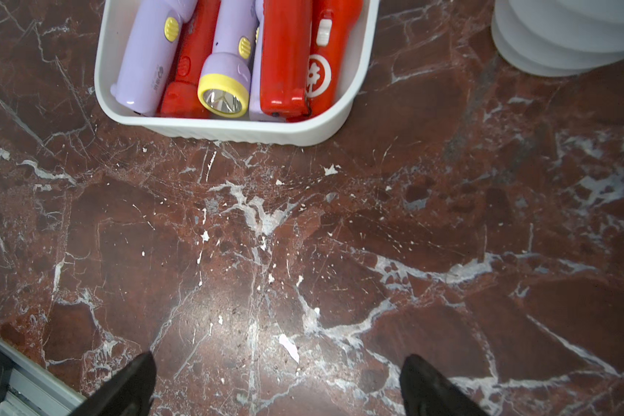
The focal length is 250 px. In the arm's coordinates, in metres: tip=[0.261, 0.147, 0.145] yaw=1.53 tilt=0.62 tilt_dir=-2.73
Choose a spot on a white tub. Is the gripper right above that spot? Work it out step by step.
White tub: at (110, 52)
Where the gripper would land: (322, 295)
Error right in the image ≈ -0.193 m
Error up in the image ≈ 0.215 m
Image right, in the arm's axes = (cos(yaw), sin(yaw)) = (cos(1.53), sin(1.53)) = (0.041, 0.999)
Image up, in the arm's axes = (-sin(yaw), cos(yaw)) = (-0.999, 0.041)
Move = error right * image right + error up * image up = -0.193 * (0.041, 0.999) + 0.215 * (-0.999, 0.041) = (-0.223, -0.184) m
New position = tip + move = (0.261, 0.147) + (-0.223, -0.184) = (0.038, -0.037) m
Length of the move = sqrt((-0.223)^2 + (-0.184)^2) = 0.289 m
Lined up (within 0.02 m)? 0.289 >= 0.02, so no
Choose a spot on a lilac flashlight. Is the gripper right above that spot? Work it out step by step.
Lilac flashlight: at (162, 16)
Where the gripper would land: (322, 295)
Error right in the image ≈ -0.123 m
Error up in the image ≈ 0.223 m
Image right, in the arm's axes = (cos(yaw), sin(yaw)) = (cos(1.53), sin(1.53)) = (0.041, 0.999)
Image up, in the arm's axes = (-sin(yaw), cos(yaw)) = (-0.999, 0.041)
Move = error right * image right + error up * image up = -0.123 * (0.041, 0.999) + 0.223 * (-0.999, 0.041) = (-0.228, -0.114) m
New position = tip + move = (0.261, 0.147) + (-0.228, -0.114) = (0.033, 0.033) m
Length of the move = sqrt((-0.228)^2 + (-0.114)^2) = 0.255 m
Lined up (within 0.02 m)? 0.255 >= 0.02, so no
